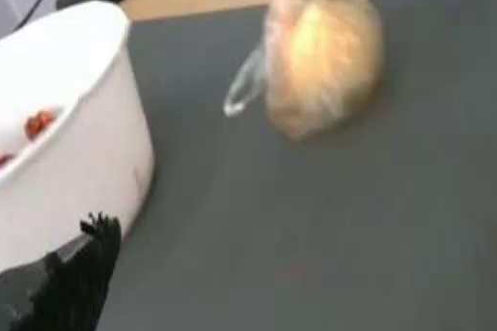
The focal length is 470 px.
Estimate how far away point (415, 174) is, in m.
0.304
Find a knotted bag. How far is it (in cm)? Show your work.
Pixel: (318, 61)
Endpoints: (269, 3), (383, 53)
Span in the image = sqrt((383 - 269)**2 + (53 - 3)**2) = 124 px
True span ~ 8.9 cm
Depth = focal length * true span / span in the image = 470 * 8.9 / 124 = 33.7 cm
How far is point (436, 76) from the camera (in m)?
0.350
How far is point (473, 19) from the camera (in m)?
0.374
